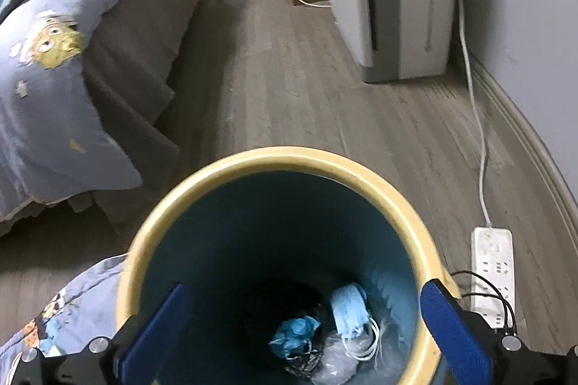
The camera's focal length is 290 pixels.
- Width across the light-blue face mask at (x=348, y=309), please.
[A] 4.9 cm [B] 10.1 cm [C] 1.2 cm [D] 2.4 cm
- A
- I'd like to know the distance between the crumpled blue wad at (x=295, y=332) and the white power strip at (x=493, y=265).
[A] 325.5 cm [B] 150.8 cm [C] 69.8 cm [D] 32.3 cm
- D
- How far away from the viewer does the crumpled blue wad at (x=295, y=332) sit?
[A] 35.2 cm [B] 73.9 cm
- A
